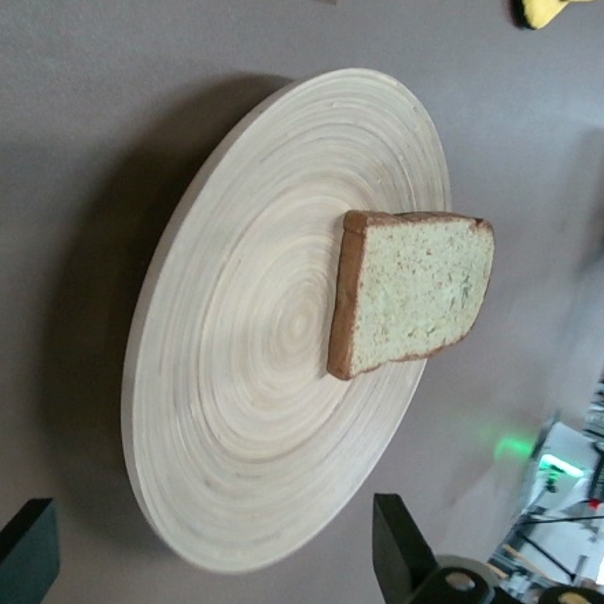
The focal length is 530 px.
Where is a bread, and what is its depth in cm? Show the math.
Location: (413, 268)
Endpoints: (403, 360), (421, 213)
Size in the image = √((421 - 403)² + (360 - 213)²) = 148 px
Real size ≈ 10.9 cm
Depth = focal length · real size / size in the image = 530 · 10.9 / 148 = 39.0 cm
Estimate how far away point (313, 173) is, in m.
0.30
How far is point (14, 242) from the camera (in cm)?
20.4
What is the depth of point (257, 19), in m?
0.27
